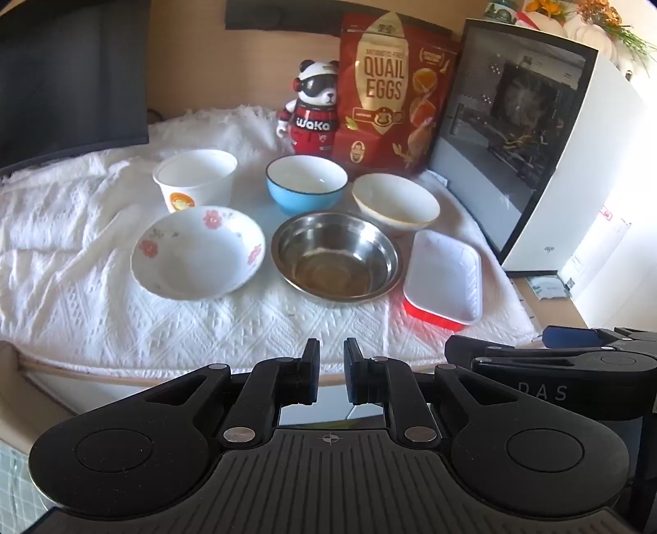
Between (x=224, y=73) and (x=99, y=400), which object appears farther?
(x=224, y=73)

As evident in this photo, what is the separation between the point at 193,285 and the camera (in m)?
0.381

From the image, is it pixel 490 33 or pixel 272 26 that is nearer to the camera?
pixel 490 33

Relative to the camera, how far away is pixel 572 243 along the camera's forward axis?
463 mm

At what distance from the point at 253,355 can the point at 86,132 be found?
1.850 ft

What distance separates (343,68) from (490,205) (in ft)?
1.192

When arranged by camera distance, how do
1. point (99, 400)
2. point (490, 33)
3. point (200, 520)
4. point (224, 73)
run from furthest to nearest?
point (224, 73)
point (490, 33)
point (99, 400)
point (200, 520)

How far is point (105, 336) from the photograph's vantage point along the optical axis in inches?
11.75

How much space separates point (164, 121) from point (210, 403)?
2.395 ft

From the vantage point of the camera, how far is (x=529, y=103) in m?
0.398

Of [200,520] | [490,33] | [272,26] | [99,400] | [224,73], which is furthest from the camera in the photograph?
[224,73]

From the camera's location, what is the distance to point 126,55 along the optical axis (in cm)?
36.6

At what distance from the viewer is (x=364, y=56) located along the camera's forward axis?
45.1 centimetres

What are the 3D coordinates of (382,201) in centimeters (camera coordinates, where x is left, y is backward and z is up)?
(-9.5, -54.2, 12.4)

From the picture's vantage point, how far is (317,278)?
43.0cm

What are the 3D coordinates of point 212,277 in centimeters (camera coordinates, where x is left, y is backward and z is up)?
(15.9, -39.6, -0.9)

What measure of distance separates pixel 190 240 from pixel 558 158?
1.830ft

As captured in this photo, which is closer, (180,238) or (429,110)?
(180,238)

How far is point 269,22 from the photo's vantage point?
463mm

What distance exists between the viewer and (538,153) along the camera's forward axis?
372 millimetres

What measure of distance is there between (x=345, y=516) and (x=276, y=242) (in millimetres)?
365

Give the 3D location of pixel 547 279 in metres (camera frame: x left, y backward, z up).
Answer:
(-0.433, -0.501, -0.017)

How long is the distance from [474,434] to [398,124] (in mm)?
606
